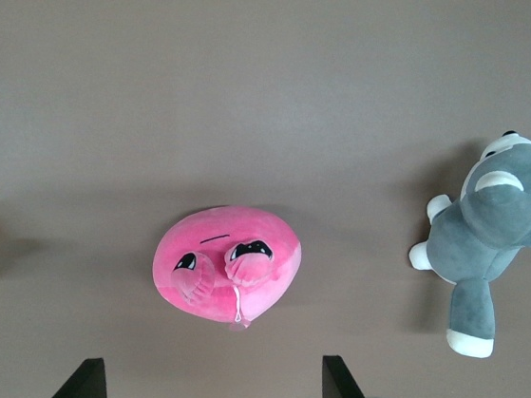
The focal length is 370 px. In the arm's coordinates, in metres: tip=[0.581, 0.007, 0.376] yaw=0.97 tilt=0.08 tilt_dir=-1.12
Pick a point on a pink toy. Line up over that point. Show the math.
Pink toy: at (227, 261)
Where the gripper would land: (234, 249)
Gap right in the image ~ -0.007 m
Gap up in the image ~ -0.011 m
Image right, in the arm's axes = (cos(yaw), sin(yaw)) = (cos(0.97), sin(0.97)) = (0.565, 0.825)
Image up, in the arm's axes = (-sin(yaw), cos(yaw)) = (-0.825, 0.565)
Move = gap right * image right + gap up * image up = -0.007 * (0.565, 0.825) + (-0.011) * (-0.825, 0.565) = (0.005, -0.012) m
Goal = tip + move = (0.581, 0.007) + (0.005, -0.012) = (0.586, -0.005) m
Length of the move = sqrt(0.005**2 + (-0.012)**2) = 0.013 m
Lined up before moving (within 0.02 m)? 0.013 < 0.02, so yes
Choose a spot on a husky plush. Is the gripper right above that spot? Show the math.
Husky plush: at (480, 230)
Where the gripper would land: (234, 249)
Gap right in the image ~ 0.282 m
Gap up in the image ~ 0.008 m
Image right, in the arm's axes = (cos(yaw), sin(yaw)) = (cos(0.97), sin(0.97)) = (0.565, 0.825)
Image up, in the arm's axes = (-sin(yaw), cos(yaw)) = (-0.825, 0.565)
Move = gap right * image right + gap up * image up = 0.282 * (0.565, 0.825) + 0.008 * (-0.825, 0.565) = (0.153, 0.237) m
Goal = tip + move = (0.581, 0.007) + (0.153, 0.237) = (0.734, 0.244) m
Length of the move = sqrt(0.153**2 + 0.237**2) = 0.282 m
Lined up (within 0.02 m)? 0.282 >= 0.02, so no
